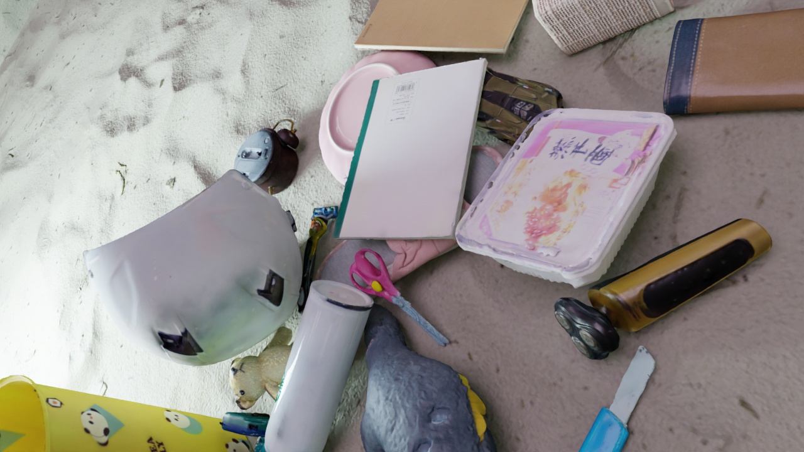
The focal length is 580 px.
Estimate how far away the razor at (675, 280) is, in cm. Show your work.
Edge pixels: (568, 334), (771, 242)
Physical span across the view ≈ 17.6 cm
Span in the image = √((771 − 568)² + (334 − 242)²) = 223 px
Depth = focal length × physical span / span in the image = 580 × 17.6 / 223 = 45.8 cm
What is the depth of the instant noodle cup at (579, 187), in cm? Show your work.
Edge pixels: (619, 110), (523, 273)
Physical span across the view ≈ 16.5 cm
Span in the image = √((619 − 523)² + (273 − 110)²) = 189 px
Depth = focal length × physical span / span in the image = 580 × 16.5 / 189 = 50.6 cm
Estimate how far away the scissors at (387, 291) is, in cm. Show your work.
Edge pixels: (362, 248), (441, 345)
Physical span across the view ≈ 12.9 cm
Span in the image = √((441 − 362)² + (345 − 248)²) = 125 px
Depth = focal length × physical span / span in the image = 580 × 12.9 / 125 = 59.9 cm
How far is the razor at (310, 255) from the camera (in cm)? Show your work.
Edge pixels: (336, 205), (298, 311)
Physical span across the view ≈ 14.1 cm
Span in the image = √((336 − 298)² + (311 − 205)²) = 113 px
Depth = focal length × physical span / span in the image = 580 × 14.1 / 113 = 72.4 cm
